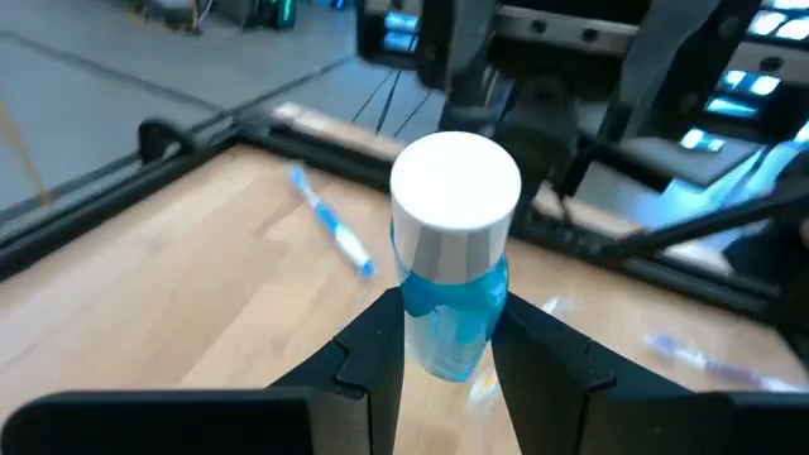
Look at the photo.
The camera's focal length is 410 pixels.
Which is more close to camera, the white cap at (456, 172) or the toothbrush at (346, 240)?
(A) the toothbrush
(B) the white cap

B

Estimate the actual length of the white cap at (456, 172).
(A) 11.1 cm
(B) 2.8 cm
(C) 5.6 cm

B

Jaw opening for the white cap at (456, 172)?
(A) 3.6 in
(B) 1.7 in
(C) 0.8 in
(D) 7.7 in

C

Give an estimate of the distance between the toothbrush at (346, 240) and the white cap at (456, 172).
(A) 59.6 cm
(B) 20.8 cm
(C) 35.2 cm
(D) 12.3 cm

C

